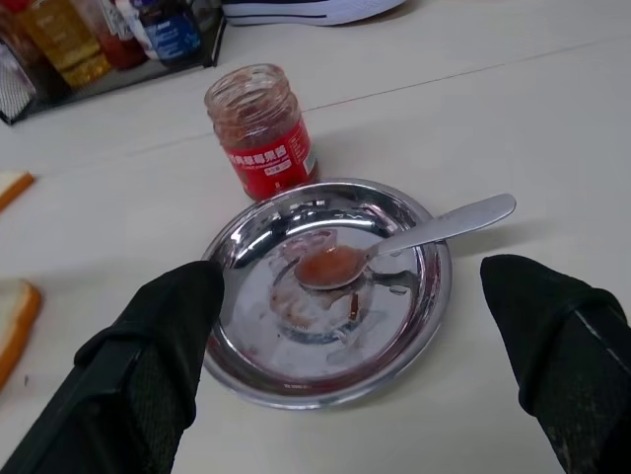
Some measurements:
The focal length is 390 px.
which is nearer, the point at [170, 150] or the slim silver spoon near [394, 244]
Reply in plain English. the slim silver spoon near [394, 244]
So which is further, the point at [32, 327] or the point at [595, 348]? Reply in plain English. The point at [32, 327] is the more distant one.
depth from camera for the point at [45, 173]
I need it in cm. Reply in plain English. About 40.9 cm.
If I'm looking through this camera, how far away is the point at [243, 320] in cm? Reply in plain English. Around 22.3 cm.
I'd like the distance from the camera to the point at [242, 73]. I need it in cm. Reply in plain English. The point at [242, 73] sits about 25.3 cm away.
